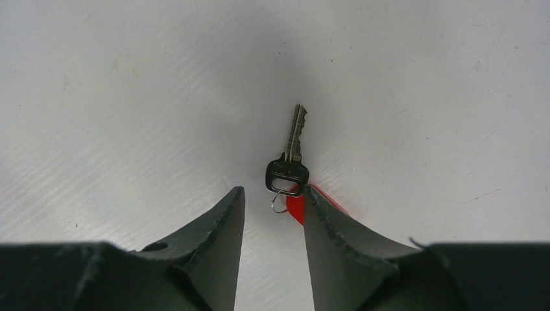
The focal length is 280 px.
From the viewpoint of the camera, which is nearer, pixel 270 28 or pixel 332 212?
pixel 332 212

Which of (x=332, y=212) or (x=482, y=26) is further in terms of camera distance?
(x=482, y=26)

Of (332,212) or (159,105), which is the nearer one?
(332,212)

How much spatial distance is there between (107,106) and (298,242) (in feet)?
0.448

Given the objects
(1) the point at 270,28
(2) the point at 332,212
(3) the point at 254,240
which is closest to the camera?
(2) the point at 332,212

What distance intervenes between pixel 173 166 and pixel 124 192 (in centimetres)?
3.3

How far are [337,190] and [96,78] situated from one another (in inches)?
5.90

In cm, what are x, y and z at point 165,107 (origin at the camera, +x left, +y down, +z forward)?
(6.1, -2.8, 15.5)

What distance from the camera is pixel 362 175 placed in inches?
6.62

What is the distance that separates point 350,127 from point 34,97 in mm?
176

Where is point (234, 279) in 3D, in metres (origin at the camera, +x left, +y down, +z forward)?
(0.016, 0.048, 0.111)

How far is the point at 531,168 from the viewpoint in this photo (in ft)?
0.567

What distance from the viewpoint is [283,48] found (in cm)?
15.2

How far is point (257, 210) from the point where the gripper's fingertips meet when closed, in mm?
26

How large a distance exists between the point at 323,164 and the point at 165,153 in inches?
3.61

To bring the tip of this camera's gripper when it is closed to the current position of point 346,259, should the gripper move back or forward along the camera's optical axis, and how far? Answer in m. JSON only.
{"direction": "back", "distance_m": 0.090}

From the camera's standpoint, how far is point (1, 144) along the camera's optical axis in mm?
155

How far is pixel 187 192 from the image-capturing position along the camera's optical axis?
165 millimetres

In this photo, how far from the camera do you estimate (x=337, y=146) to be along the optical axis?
0.538ft

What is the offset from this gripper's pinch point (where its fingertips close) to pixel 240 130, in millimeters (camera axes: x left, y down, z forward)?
(18, -33, 10)

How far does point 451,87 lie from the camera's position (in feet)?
0.527

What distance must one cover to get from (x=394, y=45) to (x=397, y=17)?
1.5 cm

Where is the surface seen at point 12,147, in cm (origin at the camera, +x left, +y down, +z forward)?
(14.7, -0.6, 15.5)

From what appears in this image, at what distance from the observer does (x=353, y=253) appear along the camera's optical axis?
6.3cm

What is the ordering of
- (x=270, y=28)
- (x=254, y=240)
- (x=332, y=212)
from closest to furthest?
1. (x=332, y=212)
2. (x=270, y=28)
3. (x=254, y=240)

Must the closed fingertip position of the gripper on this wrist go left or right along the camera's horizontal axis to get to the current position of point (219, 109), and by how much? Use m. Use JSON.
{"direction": "left", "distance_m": 0.030}

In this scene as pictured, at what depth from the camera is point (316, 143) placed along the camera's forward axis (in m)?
0.163
